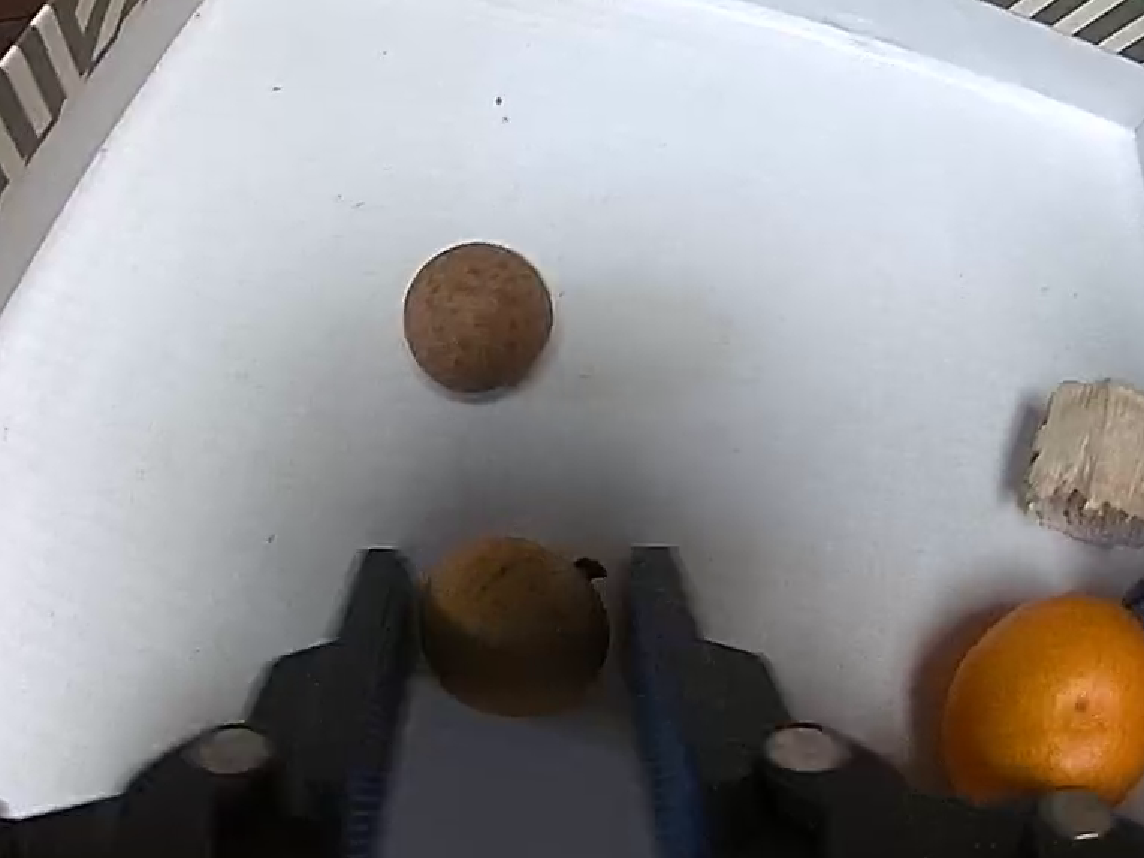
### To get the pale chunk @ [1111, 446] centred in the shot as soon as possible, should the camera turn right or left?
right

### Would the NumPy slice img[:, :img.shape[1] // 2] include the pale chunk?
no

